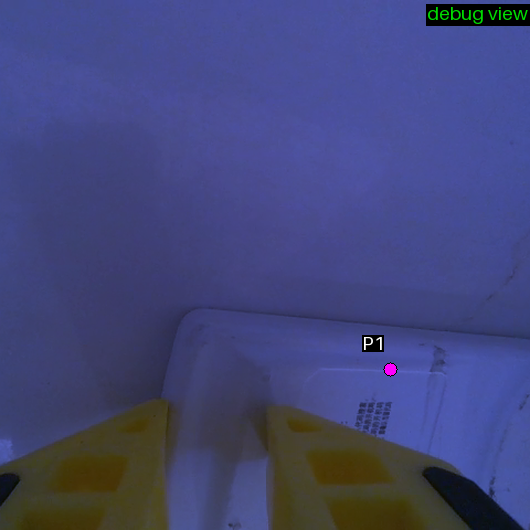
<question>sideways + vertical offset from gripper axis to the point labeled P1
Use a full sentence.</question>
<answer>Depth aside, aligning with the point labeled P1 needs a move of 3.9cm right and 0.7cm up.</answer>
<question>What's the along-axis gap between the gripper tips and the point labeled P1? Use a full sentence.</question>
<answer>Ignoring sideways offset, the point labeled P1 is ahead of the fingertips along the gripper's pointing direction by 1.1cm.</answer>
